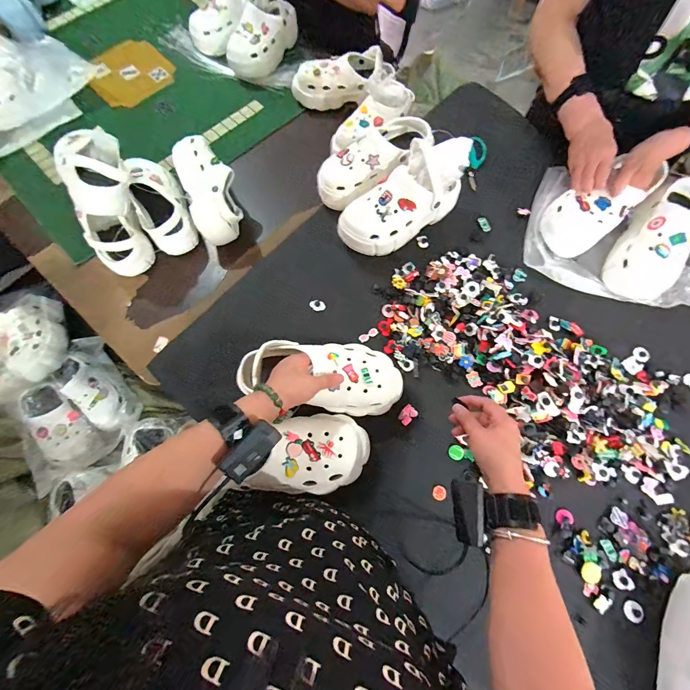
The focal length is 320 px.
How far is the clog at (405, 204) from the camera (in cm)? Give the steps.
Edge pixels: (355, 251), (469, 138)
Physical size: about 31.3 cm
Apparent size = sqrt((469 - 355)^2 + (251 - 138)^2) = 161 px
Distance = focal length * physical size / apparent size = 320 * 31.3 / 161 = 62.2 cm
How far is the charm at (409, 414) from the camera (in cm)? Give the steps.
Edge pixels: (400, 422), (415, 408)
Physical size: about 3.6 cm
Apparent size = sqrt((415 - 400)^2 + (422 - 408)^2) = 21 px
Distance = focal length * physical size / apparent size = 320 * 3.6 / 21 = 54.9 cm
